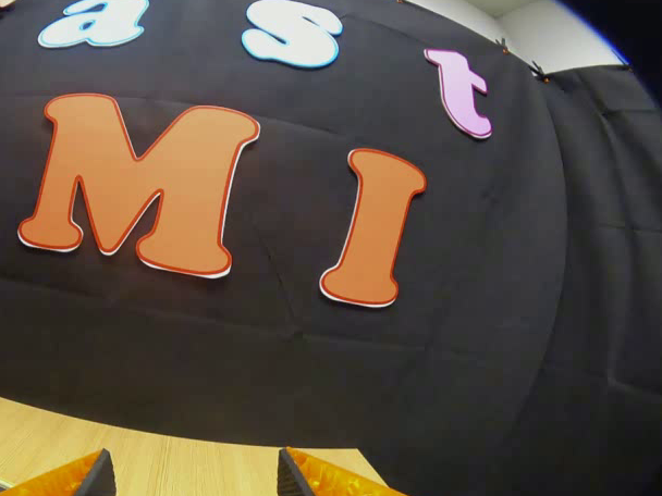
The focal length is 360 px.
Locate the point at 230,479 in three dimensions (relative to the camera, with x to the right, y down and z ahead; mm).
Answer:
(-136, 447, 459)

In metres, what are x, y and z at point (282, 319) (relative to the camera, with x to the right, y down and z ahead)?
(-0.077, 0.131, 0.556)

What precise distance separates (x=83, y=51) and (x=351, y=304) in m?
0.72

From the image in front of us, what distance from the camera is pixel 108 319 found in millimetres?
455

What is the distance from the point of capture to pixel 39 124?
40.1 centimetres

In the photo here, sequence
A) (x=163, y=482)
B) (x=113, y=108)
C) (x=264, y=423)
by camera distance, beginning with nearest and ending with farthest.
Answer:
(x=163, y=482) < (x=113, y=108) < (x=264, y=423)

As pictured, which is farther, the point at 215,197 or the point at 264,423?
the point at 264,423

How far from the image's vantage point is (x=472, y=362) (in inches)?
28.20

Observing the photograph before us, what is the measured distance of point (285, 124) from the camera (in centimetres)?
55.2

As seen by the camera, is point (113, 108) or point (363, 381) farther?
point (363, 381)

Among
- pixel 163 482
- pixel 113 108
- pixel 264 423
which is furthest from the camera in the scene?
pixel 264 423

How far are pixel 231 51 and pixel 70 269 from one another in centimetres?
52.4

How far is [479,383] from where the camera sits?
731mm

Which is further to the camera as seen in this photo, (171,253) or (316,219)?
(316,219)

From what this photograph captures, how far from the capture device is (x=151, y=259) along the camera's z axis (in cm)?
47.0

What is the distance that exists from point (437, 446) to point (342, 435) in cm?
29.2

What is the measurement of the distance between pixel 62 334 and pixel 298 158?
0.52m

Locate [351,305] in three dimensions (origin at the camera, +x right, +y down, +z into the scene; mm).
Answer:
(37, 108, 597)

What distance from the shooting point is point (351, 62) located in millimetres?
609

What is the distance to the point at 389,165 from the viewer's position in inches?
24.29

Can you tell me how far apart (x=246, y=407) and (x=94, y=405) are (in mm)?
288

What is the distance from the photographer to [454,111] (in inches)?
27.01

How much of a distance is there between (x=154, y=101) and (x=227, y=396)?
593mm
